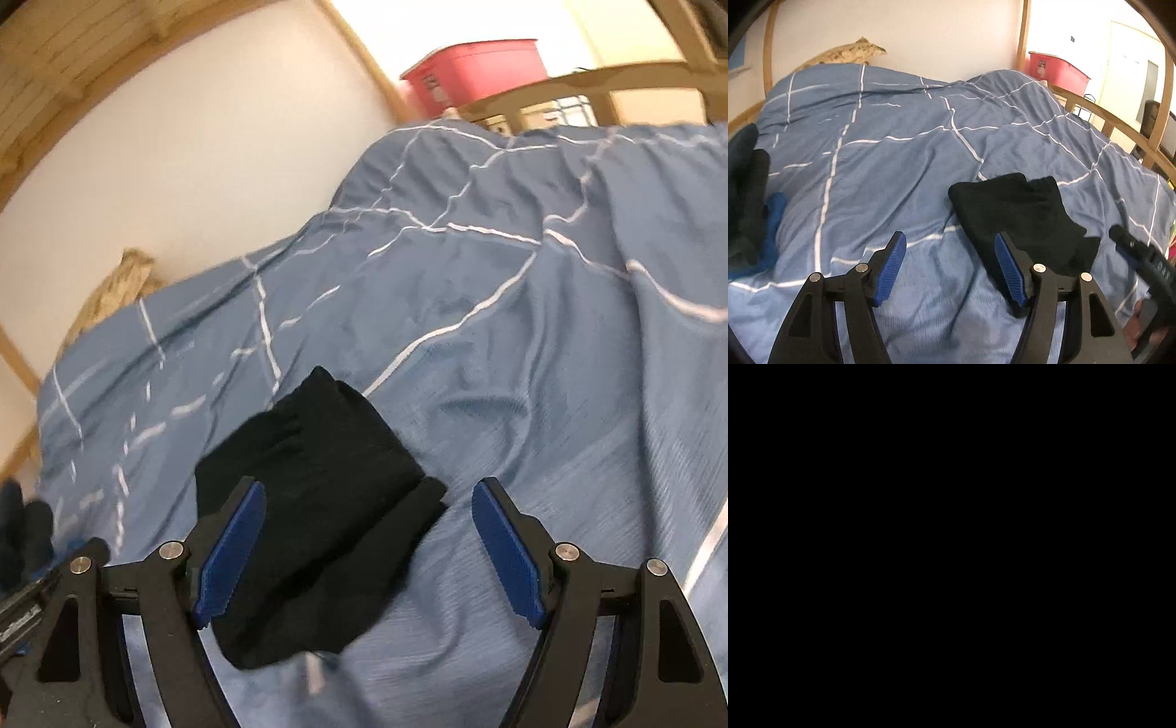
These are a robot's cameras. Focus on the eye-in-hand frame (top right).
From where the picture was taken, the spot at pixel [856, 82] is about 0.551 meters away.
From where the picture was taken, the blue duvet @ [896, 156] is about 0.351 meters away.
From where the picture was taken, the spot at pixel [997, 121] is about 0.539 meters away.
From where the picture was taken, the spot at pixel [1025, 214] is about 0.226 meters away.
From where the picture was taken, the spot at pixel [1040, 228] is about 0.207 meters away.
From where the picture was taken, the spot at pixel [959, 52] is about 0.891 meters away.
